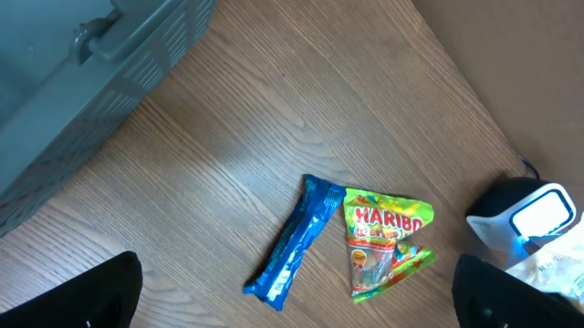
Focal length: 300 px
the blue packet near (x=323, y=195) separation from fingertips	11.7 in
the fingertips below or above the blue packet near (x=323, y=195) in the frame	below
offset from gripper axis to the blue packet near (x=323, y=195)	right by 1.6 in, down by 5.3 in
